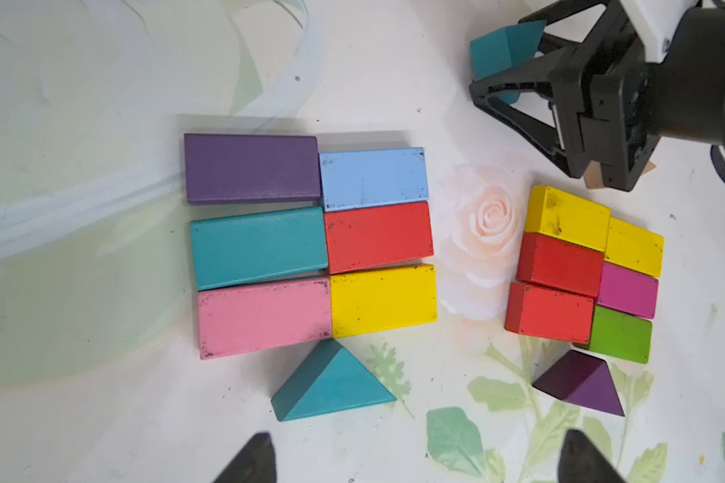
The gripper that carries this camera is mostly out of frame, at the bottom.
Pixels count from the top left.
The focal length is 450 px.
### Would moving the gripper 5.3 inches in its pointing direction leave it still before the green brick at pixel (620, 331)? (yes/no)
yes

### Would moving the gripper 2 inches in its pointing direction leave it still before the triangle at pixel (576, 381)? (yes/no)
yes

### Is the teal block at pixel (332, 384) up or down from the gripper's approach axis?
down

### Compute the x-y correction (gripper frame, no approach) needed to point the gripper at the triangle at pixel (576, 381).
3.8 inches right; 5.2 inches down

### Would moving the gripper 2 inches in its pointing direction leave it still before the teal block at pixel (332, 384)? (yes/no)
yes

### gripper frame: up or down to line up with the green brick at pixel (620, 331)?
down

